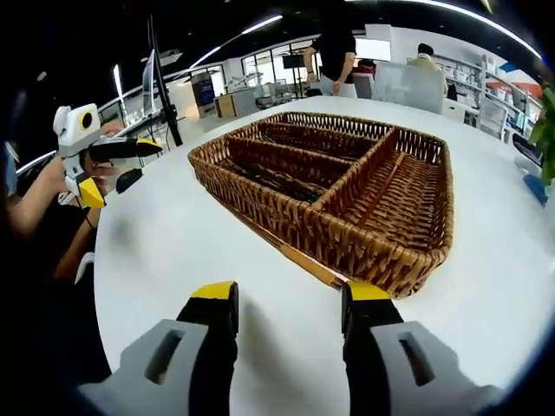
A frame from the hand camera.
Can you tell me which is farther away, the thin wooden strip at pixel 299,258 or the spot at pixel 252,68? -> It's the spot at pixel 252,68.
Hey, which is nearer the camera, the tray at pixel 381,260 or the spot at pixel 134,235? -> The tray at pixel 381,260, it seems.
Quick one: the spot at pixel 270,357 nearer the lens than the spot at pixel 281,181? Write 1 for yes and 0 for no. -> 1
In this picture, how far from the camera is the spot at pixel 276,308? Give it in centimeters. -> About 12.0cm from the camera.
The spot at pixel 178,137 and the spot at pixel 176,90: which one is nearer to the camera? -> The spot at pixel 178,137 sits closer.
